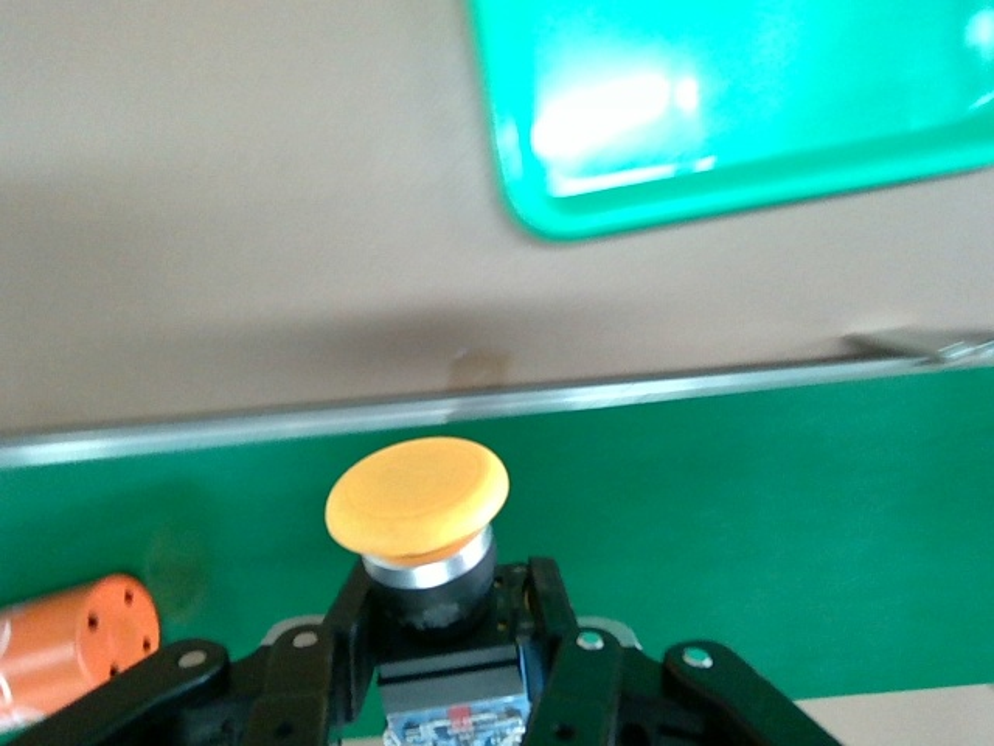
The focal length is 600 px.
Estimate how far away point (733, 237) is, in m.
0.290
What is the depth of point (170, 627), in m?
0.261
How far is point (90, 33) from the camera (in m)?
0.267
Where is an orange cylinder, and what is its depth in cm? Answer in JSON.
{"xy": [67, 641], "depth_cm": 21.5}
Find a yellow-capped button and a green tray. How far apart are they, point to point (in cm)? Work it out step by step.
Yellow-capped button: at (423, 496), depth ≈ 12.9 cm
Green tray: at (640, 112), depth ≈ 27.6 cm
Gap across the image ≈ 16.8 cm
Depth gap = 27.6 − 12.9 = 14.7 cm
Distance = √(gap across the image² + depth gap²) = √(16.8² + 14.7²) = 22.3 cm
